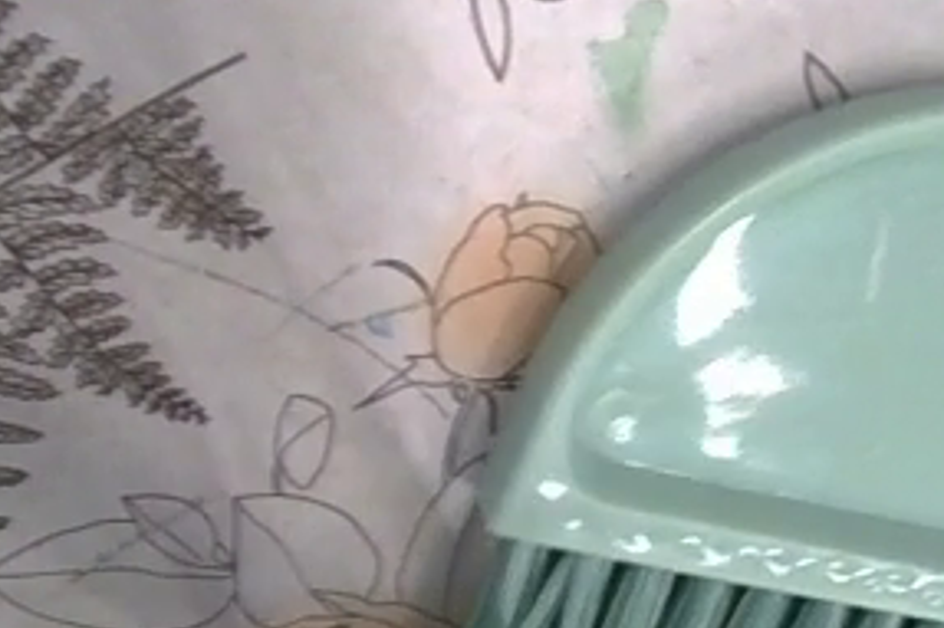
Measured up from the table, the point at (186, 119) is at 0.0cm.
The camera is 12.7cm above the table.
